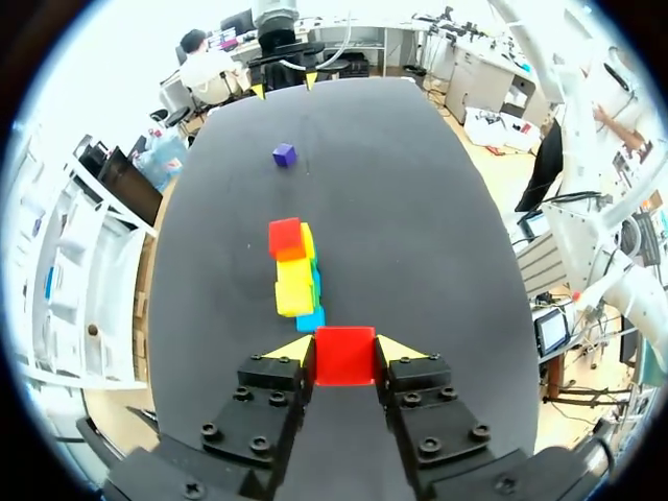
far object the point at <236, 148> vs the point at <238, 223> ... The point at <236, 148>
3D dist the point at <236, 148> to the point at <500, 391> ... 0.696 meters
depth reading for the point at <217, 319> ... 0.283 meters
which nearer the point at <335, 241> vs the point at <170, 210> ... The point at <335, 241>
